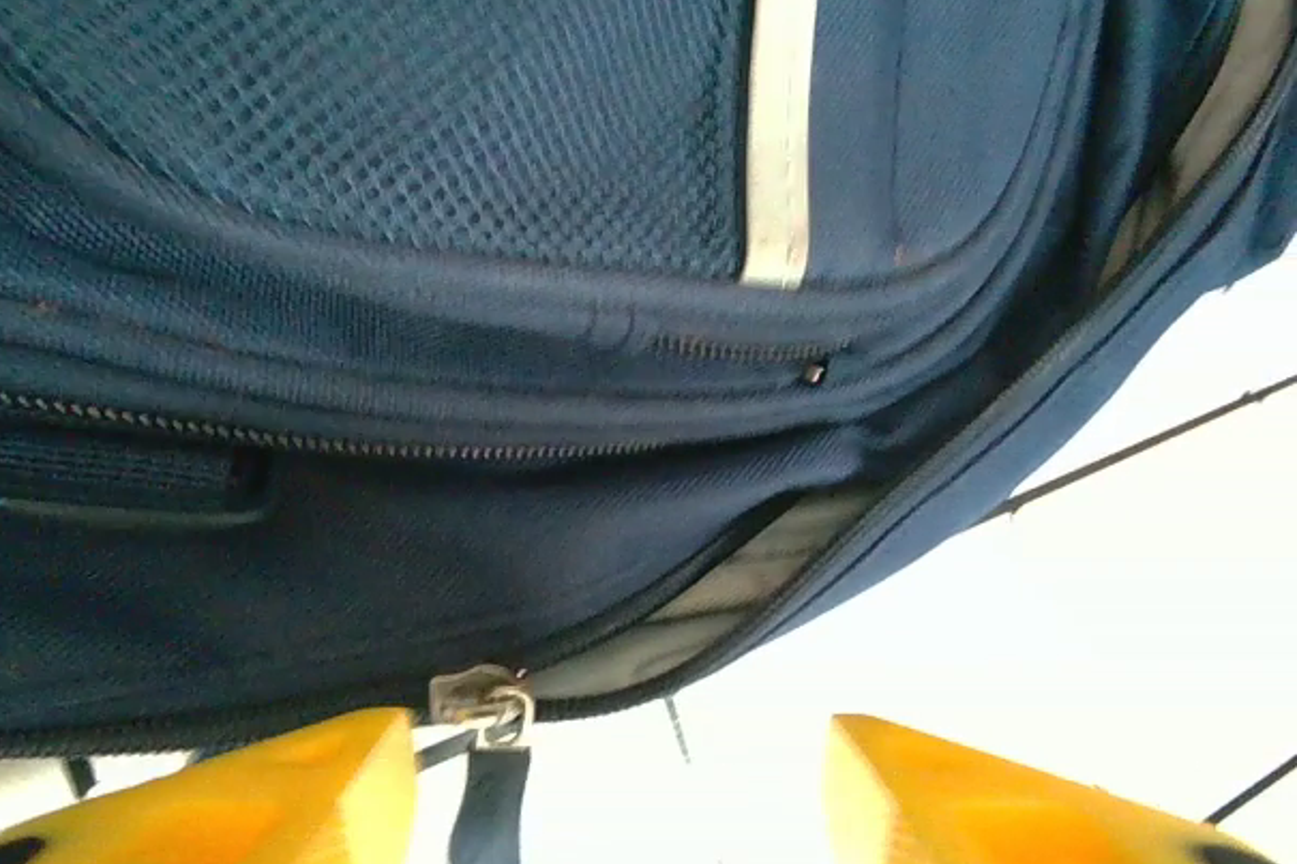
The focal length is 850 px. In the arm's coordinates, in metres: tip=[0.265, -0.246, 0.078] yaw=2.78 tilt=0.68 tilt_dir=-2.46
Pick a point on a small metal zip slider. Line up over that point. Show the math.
Small metal zip slider: at (487, 702)
Where the gripper would land: (534, 701)
Gap right in the image ≈ -0.007 m
Gap up in the image ≈ 0.001 m
Image right, in the arm's axes = (cos(yaw), sin(yaw)) = (cos(2.78), sin(2.78)) = (-0.935, 0.354)
Image up, in the arm's axes = (-sin(yaw), cos(yaw)) = (-0.354, -0.935)
Move = gap right × image right + gap up × image up = -0.007 × (-0.935, 0.354) + 0.001 × (-0.354, -0.935) = (0.006, -0.003) m
Target = tip + move = (0.265, -0.246) + (0.006, -0.003) = (0.271, -0.249) m
Length of the move = √(0.006² + (-0.003)²) = 0.007 m
Already lined up (within 0.02 m)? 0.007 < 0.02, so yes
